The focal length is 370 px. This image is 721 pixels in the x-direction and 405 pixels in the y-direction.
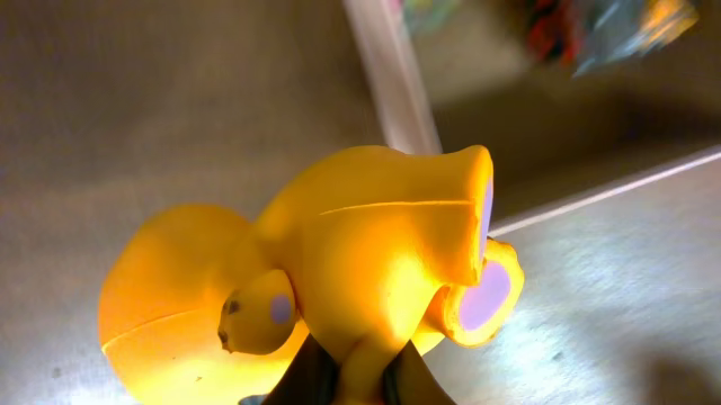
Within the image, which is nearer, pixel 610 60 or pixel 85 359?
pixel 610 60

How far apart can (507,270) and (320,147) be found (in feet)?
0.64

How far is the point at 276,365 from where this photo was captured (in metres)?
0.10

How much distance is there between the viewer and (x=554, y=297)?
304mm

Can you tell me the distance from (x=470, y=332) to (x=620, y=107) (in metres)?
0.28

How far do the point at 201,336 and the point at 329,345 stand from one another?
3.7 cm

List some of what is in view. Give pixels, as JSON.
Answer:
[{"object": "box wall", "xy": [393, 78]}]

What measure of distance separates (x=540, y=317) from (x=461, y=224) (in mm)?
283

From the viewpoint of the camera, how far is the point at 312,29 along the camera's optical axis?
25.5cm

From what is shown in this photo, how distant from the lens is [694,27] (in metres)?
0.22

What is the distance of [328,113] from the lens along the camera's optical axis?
0.26 m

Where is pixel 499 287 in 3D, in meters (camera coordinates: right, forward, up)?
(0.035, 0.092, -0.021)

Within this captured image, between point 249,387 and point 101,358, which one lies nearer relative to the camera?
point 249,387

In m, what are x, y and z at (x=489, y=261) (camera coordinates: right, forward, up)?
(0.031, 0.089, -0.014)

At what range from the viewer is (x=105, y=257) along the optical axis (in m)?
0.26

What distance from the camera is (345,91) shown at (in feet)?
0.86

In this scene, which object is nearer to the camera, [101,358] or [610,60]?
[610,60]

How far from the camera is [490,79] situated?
10.70 inches
